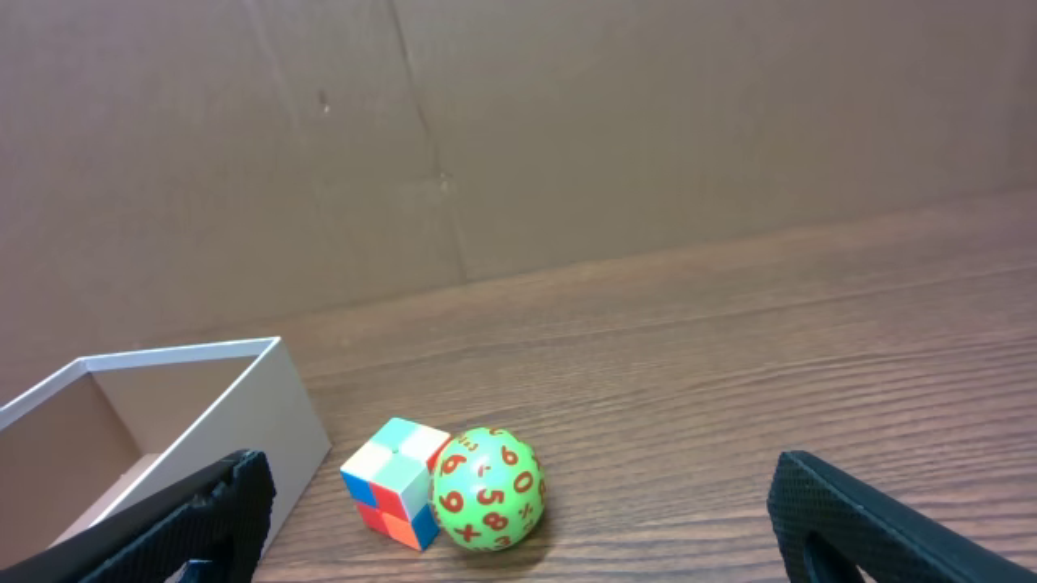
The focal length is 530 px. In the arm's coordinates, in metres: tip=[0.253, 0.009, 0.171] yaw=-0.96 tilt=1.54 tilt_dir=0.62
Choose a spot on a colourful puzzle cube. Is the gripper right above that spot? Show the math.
Colourful puzzle cube: at (386, 472)
Going straight down, the gripper lands: below the picture
Offset right in the picture ≈ -0.105 m
Offset up in the picture ≈ 0.155 m
Picture right, in the arm's axes = (cos(yaw), sin(yaw)) = (cos(-0.96), sin(-0.96)) = (0.574, -0.819)
Picture up, in the arm's axes = (-sin(yaw), cos(yaw)) = (0.819, 0.574)
Move = offset right × picture right + offset up × picture up = -0.105 × (0.574, -0.819) + 0.155 × (0.819, 0.574) = (0.067, 0.175) m
Target = tip + move = (0.253, 0.009) + (0.067, 0.175) = (0.320, 0.184) m
Distance to move = √(0.067² + 0.175²) = 0.187 m
Lined up (within 0.02 m)? 0.187 ≥ 0.02, so no
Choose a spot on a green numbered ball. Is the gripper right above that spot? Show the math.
Green numbered ball: at (488, 476)
Going straight down, the gripper lands: below the picture
Offset right in the picture ≈ -0.041 m
Offset up in the picture ≈ 0.132 m
Picture right, in the arm's axes = (cos(yaw), sin(yaw)) = (cos(-0.96), sin(-0.96)) = (0.574, -0.819)
Picture up, in the arm's axes = (-sin(yaw), cos(yaw)) = (0.819, 0.574)
Move = offset right × picture right + offset up × picture up = -0.041 × (0.574, -0.819) + 0.132 × (0.819, 0.574) = (0.085, 0.109) m
Target = tip + move = (0.253, 0.009) + (0.085, 0.109) = (0.338, 0.118) m
Distance to move = √(0.085² + 0.109²) = 0.138 m
Lined up (within 0.02 m)? 0.138 ≥ 0.02, so no
